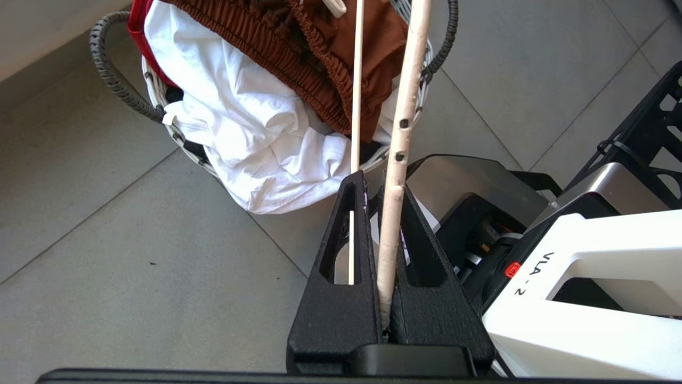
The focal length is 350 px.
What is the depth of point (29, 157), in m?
0.653
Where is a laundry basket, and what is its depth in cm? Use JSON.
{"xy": [98, 43], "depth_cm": 33.8}
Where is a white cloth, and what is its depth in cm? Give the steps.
Pixel: (240, 113)
Endpoints: (149, 46), (323, 198)
Apparent size = sqrt((323 - 149)^2 + (198 - 46)^2) = 231 px
True size ≈ 25.7 cm
Depth = focal length * true size / apparent size = 350 * 25.7 / 231 = 38.9 cm
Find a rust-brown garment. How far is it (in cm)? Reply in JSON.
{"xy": [287, 32], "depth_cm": 33.8}
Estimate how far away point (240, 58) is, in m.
0.364
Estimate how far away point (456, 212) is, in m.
0.589
